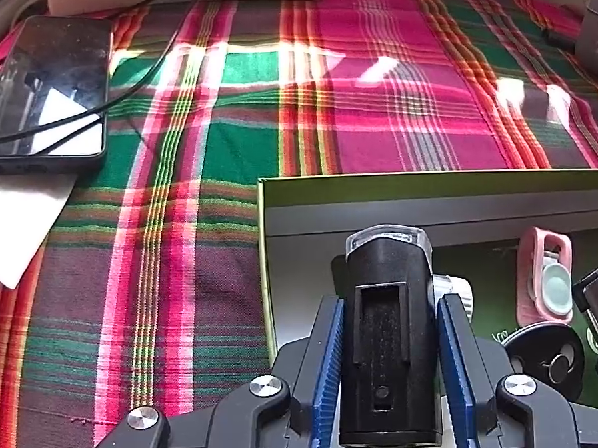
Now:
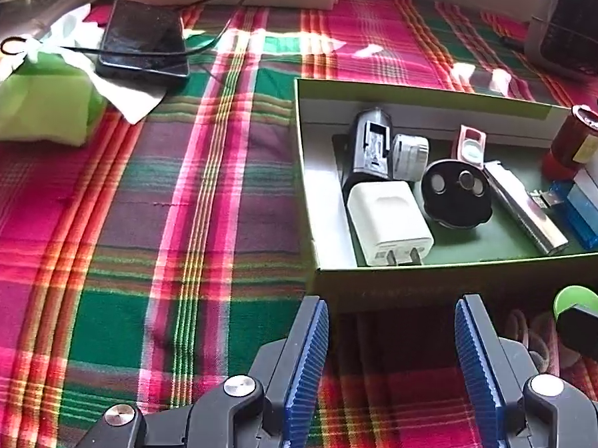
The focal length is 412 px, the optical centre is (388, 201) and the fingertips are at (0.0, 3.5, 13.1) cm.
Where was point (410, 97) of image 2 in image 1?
[451, 183]
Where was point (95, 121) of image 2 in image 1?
out of view
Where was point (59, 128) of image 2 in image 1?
out of view
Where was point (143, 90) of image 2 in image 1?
[40, 189]
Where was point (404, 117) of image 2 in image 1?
[444, 215]
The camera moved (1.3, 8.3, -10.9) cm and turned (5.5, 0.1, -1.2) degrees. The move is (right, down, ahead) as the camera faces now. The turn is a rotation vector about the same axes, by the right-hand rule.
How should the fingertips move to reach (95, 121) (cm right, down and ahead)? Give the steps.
Match in image 1: out of view, so can't triangulate
Depth: about 21.3 cm
Right of the camera: about -18.9 cm
Down from the camera: about -5.1 cm
From the fingertips = (right, down, depth) - fingertips = (-18.9, -5.1, 21.3) - (0.0, 3.5, 13.1) = (-18.9, -8.6, 8.2) cm
Between the fingers? no
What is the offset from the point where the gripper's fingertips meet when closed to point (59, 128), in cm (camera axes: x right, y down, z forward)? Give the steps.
Match in image 1: out of view, so can't triangulate
Depth: about 19.3 cm
Right of the camera: about -20.5 cm
Down from the camera: about -4.5 cm
From the fingertips = (right, down, depth) - fingertips = (-20.5, -4.5, 19.3) - (0.0, 3.5, 13.1) = (-20.5, -8.0, 6.2) cm
Between the fingers? no
